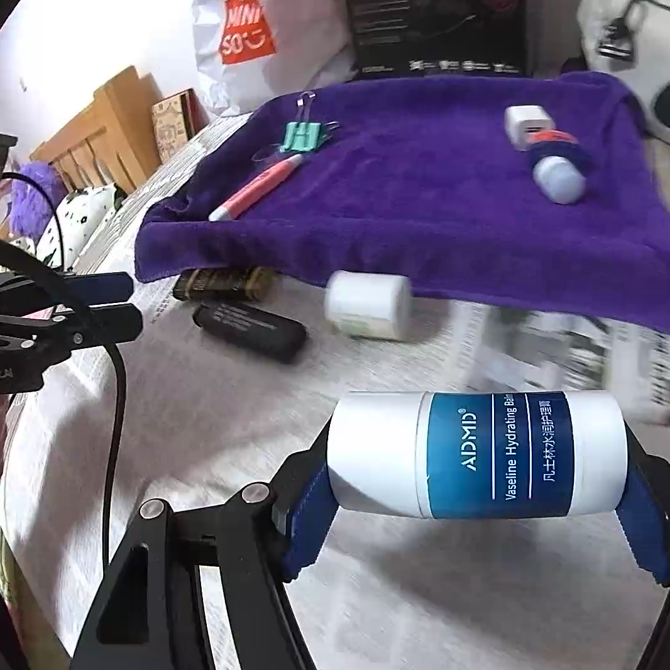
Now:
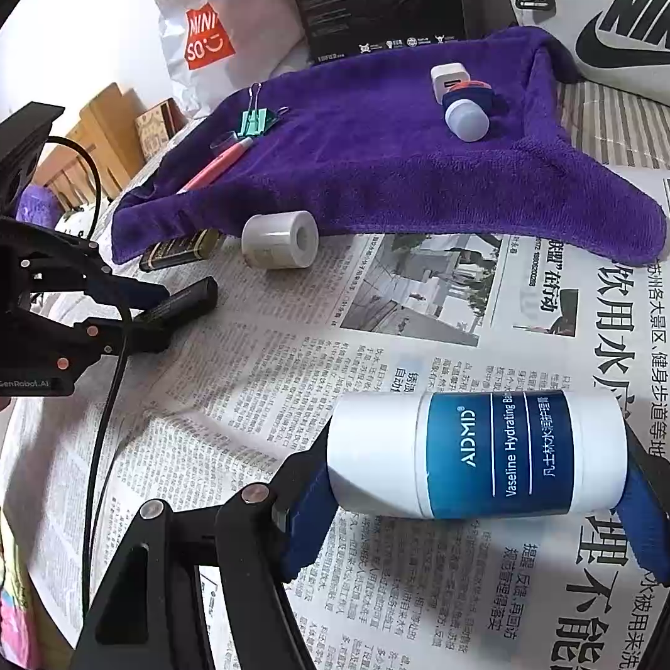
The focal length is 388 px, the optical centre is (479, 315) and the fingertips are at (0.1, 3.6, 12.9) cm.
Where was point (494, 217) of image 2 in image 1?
[602, 302]
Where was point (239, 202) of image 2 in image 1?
[307, 243]
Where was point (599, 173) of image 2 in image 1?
out of view
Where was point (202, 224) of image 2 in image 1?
[256, 258]
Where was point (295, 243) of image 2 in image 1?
[394, 316]
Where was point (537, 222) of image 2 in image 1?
[644, 312]
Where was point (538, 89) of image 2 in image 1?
[629, 156]
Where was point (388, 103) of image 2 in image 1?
[462, 139]
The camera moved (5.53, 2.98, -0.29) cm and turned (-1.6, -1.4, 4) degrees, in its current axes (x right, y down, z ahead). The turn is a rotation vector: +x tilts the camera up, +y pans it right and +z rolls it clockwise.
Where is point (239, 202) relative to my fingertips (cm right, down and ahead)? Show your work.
Match in image 1: (307, 243)
Lens distortion: too large to triangulate
Depth ≈ 17.9 cm
Right of the camera ≈ -13.3 cm
Down from the camera ≈ -6.3 cm
From the fingertips = (right, down, depth) - fingertips = (-13.3, -6.3, 17.9) - (0.1, 3.6, 12.9) = (-13.4, -9.9, 5.0) cm
Between the fingers? no
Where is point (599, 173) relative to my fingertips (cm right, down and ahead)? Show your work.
Match in image 1: out of view, so can't triangulate
Depth ≈ 14.3 cm
Right of the camera ≈ 4.8 cm
Down from the camera ≈ -5.7 cm
From the fingertips = (right, down, depth) - fingertips = (4.8, -5.7, 14.3) - (0.1, 3.6, 12.9) = (4.7, -9.3, 1.4) cm
Between the fingers? no
